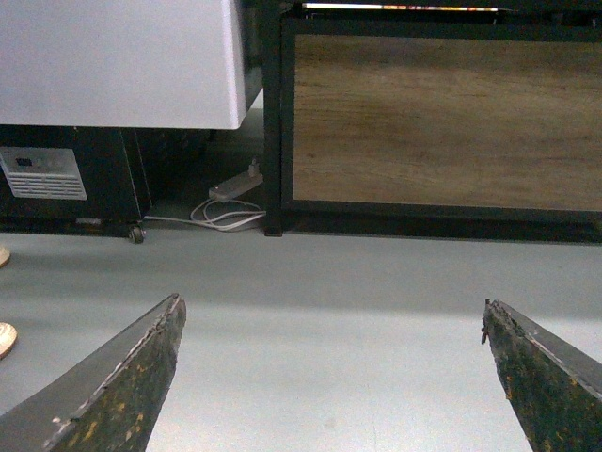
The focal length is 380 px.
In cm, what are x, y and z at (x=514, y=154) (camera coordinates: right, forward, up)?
(54.5, 94.7, 19.2)

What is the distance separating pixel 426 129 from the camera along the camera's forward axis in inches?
36.38

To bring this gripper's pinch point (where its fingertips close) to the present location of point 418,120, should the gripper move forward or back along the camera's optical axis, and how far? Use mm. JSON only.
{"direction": "forward", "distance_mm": 813}

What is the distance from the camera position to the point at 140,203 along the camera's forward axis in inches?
42.05

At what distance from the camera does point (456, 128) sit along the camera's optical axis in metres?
0.919

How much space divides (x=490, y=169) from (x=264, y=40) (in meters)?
0.644

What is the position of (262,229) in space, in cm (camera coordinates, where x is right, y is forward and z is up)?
(-11.1, 111.4, 0.3)

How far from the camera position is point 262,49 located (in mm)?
829

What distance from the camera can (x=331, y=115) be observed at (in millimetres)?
919

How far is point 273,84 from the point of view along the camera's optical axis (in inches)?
34.44

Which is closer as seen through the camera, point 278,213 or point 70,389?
point 70,389

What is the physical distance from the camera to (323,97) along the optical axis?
898 mm

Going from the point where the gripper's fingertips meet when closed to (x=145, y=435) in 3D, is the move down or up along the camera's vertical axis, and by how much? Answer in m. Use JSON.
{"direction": "down", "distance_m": 0.023}

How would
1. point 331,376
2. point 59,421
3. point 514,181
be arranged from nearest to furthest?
1. point 59,421
2. point 331,376
3. point 514,181

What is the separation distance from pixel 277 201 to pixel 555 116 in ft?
2.351

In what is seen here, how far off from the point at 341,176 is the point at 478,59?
16.16 inches

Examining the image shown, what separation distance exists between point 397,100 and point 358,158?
168 millimetres

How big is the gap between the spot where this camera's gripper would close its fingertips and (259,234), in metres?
0.995

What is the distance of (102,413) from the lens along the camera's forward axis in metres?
0.066

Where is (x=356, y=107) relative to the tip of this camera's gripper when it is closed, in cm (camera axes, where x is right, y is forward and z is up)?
(12.5, 80.5, 31.7)

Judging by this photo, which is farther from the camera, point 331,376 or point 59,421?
point 331,376

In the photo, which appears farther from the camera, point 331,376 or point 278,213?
point 278,213

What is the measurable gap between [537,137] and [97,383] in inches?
42.93

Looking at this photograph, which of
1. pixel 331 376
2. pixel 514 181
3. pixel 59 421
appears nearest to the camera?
pixel 59 421

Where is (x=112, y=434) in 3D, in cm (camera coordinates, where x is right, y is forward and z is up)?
(-3.5, 6.9, -3.8)

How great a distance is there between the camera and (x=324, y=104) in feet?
2.971

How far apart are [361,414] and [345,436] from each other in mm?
49
